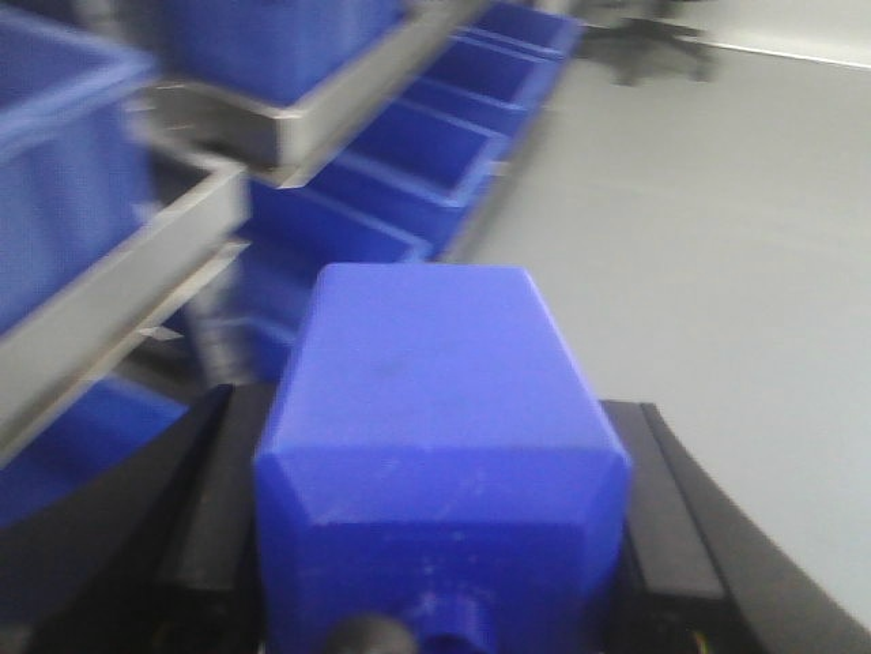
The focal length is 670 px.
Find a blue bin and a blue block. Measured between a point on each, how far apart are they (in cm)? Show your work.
Blue bin: pixel (74, 169), depth ≈ 47.8 cm
Blue block: pixel (442, 463), depth ≈ 8.0 cm
Difference in the image plane ≈ 27.0 cm
Depth difference = 47.8 - 8.0 = 39.8 cm
Total distance = sqrt(difference in the image plane^2 + depth difference^2) = sqrt(27.0^2 + 39.8^2) = 48.1 cm
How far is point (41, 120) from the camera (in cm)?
43.2
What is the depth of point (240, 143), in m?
0.87
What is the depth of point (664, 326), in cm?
160.2
